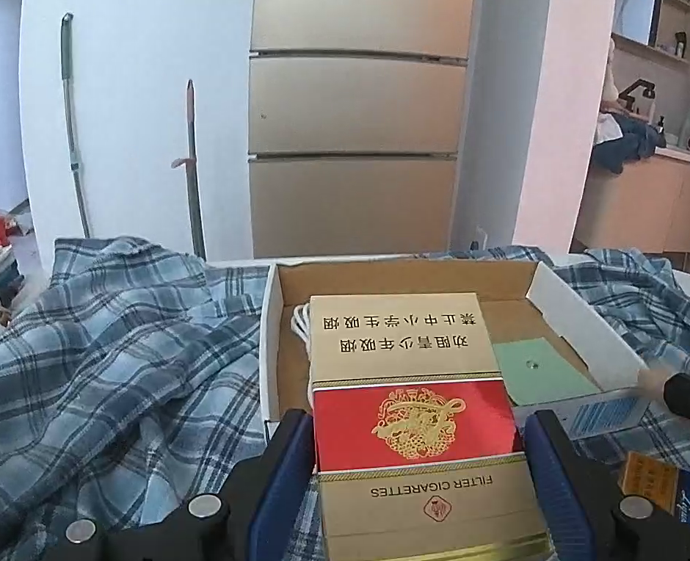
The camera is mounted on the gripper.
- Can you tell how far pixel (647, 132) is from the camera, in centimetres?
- 116.7 cm
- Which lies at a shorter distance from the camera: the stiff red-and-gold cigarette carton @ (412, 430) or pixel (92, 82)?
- the stiff red-and-gold cigarette carton @ (412, 430)
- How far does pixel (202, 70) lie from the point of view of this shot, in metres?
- 1.360 m
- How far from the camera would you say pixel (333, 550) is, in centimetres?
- 9.0 cm
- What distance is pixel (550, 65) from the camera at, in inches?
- 43.1 in
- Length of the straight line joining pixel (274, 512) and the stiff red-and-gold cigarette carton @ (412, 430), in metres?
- 0.044 m
